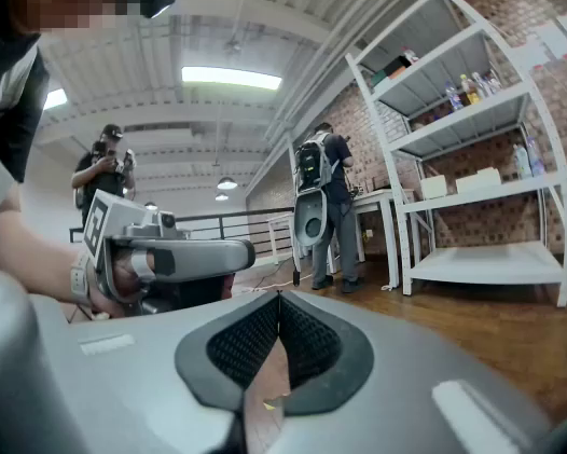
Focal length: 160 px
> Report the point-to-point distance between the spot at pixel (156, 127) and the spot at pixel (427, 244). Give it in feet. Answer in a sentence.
Going straight from the spot at pixel (156, 127) to the spot at pixel (427, 244) covers 14.6 feet.
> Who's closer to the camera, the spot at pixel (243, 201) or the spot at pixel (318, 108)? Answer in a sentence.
Depth-wise, of the spot at pixel (243, 201) and the spot at pixel (318, 108), the nearer is the spot at pixel (318, 108).
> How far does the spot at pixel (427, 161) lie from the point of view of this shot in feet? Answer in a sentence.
The depth of the spot at pixel (427, 161) is 3.5 feet.
